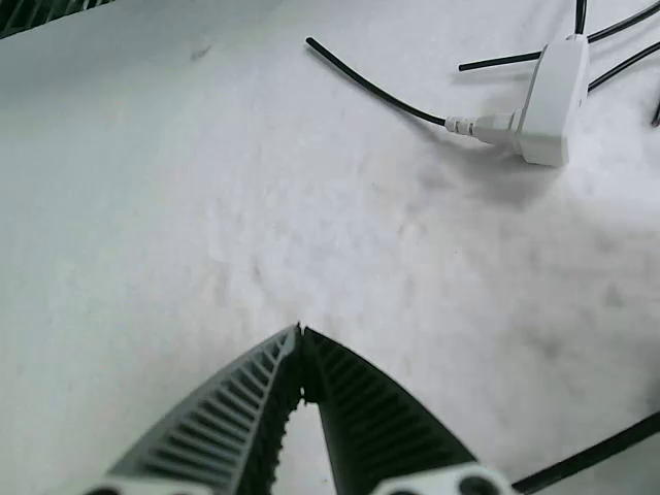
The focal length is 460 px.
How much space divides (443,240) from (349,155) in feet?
0.253

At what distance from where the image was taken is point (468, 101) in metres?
0.253

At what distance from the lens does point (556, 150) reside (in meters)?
0.205

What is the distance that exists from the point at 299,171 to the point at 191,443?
0.199m

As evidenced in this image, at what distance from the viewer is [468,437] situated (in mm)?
178

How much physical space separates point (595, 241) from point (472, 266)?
0.051 metres

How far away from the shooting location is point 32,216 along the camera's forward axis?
31.9cm

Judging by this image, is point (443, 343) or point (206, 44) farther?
point (206, 44)

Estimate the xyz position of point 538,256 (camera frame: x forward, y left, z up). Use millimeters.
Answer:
(202, -90, -3)

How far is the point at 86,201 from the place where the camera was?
0.309 meters

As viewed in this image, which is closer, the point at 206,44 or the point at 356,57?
the point at 356,57

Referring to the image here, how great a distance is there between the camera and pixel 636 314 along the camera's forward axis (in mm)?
180

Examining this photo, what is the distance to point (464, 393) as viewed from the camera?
185mm

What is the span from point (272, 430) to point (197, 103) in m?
0.278

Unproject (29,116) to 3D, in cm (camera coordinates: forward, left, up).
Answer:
(38.3, 24.7, 11.0)

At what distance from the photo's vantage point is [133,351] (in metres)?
0.242

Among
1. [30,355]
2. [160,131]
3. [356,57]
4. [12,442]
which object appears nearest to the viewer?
[12,442]

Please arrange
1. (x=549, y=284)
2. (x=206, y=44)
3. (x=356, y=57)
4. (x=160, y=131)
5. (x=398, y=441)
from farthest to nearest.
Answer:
(x=206, y=44) → (x=160, y=131) → (x=356, y=57) → (x=549, y=284) → (x=398, y=441)

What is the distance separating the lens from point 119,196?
0.991 feet

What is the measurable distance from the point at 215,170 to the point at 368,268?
124 millimetres

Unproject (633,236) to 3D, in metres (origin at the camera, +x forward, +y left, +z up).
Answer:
(0.194, -0.126, 0.005)

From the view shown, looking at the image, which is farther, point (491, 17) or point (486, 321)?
point (491, 17)

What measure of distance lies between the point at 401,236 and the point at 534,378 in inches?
3.35
